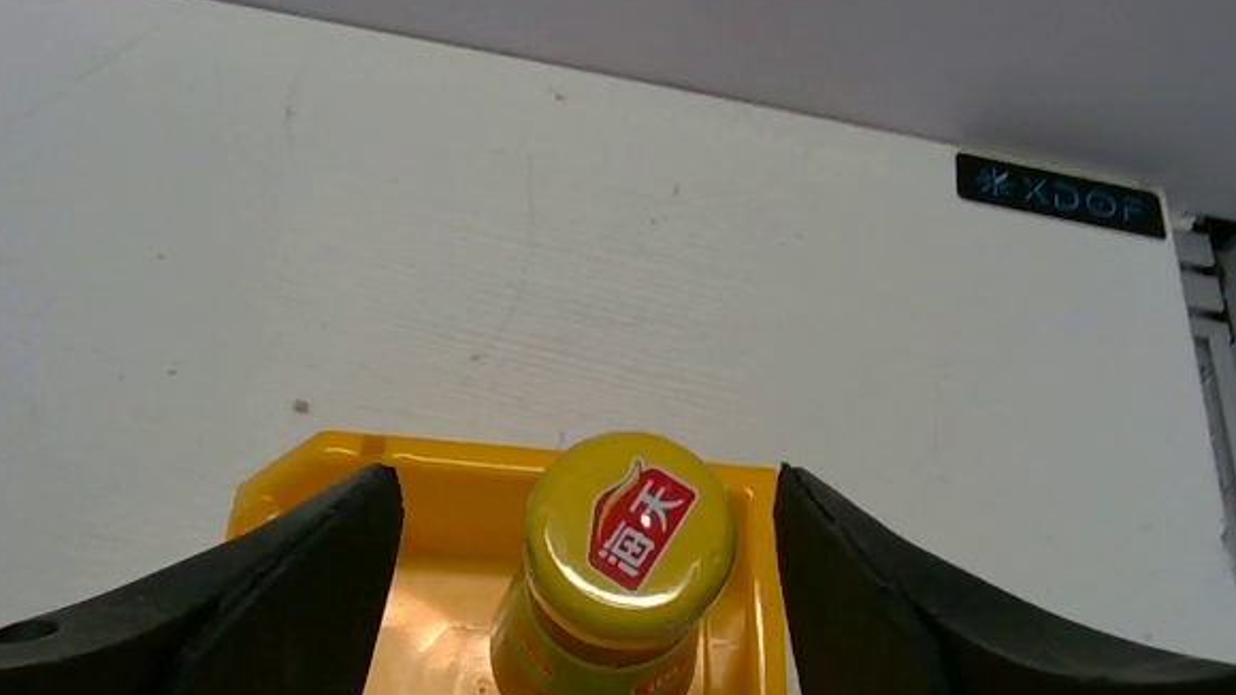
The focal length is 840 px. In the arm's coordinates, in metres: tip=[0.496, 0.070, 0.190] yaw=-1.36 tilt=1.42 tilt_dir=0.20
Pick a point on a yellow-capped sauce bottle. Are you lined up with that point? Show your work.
Yellow-capped sauce bottle: pixel (627, 514)
Spot straight below the gripper: (585, 487)
Error right in the picture ≈ 0.006 m
Error up in the picture ≈ -0.014 m
Picture right, in the arm's axes = (cos(yaw), sin(yaw)) = (cos(-1.36), sin(-1.36)) = (0.209, -0.978)
Picture up, in the arm's axes = (-sin(yaw), cos(yaw)) = (0.978, 0.209)
Move = error right × picture right + error up × picture up = 0.006 × (0.209, -0.978) + (-0.014) × (0.978, 0.209) = (-0.012, -0.009) m
Target = tip + move = (0.496, 0.070) + (-0.012, -0.009) = (0.484, 0.061) m
Length of the move = √((-0.012)² + (-0.009)²) = 0.015 m
Lined up (within 0.02 m)? 0.015 < 0.02, so yes
